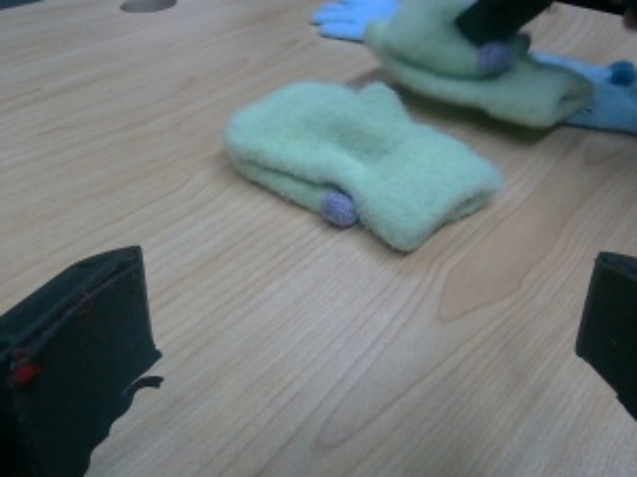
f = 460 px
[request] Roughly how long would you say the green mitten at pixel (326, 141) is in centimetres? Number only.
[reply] 10.9
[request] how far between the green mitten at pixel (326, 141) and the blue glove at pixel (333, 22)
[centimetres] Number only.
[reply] 20.1
